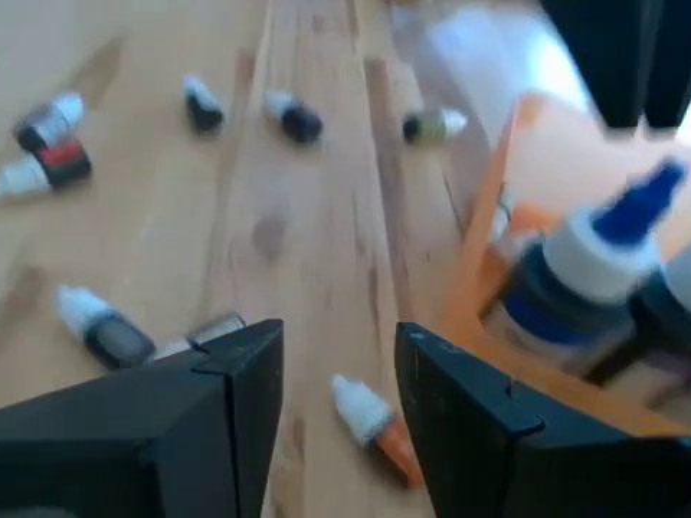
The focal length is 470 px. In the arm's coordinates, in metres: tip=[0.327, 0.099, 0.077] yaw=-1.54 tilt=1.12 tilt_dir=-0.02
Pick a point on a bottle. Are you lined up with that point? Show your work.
Bottle: at (559, 315)
Spot straight below the gripper: (309, 468)
Offset right in the image ~ 0.068 m
Offset up in the image ~ 0.021 m
Image right, in the arm's axes = (cos(yaw), sin(yaw)) = (cos(-1.54), sin(-1.54)) = (0.031, -1.000)
Image up, in the arm's axes = (-sin(yaw), cos(yaw)) = (1.000, 0.031)
Move = offset right * image right + offset up * image up = 0.068 * (0.031, -1.000) + 0.021 * (1.000, 0.031) = (0.023, -0.067) m
New position = tip + move = (0.327, 0.099) + (0.023, -0.067) = (0.350, 0.032) m
Distance to move = sqrt(0.023**2 + (-0.067)**2) = 0.071 m
Lined up (within 0.02 m)? 0.071 >= 0.02, so no
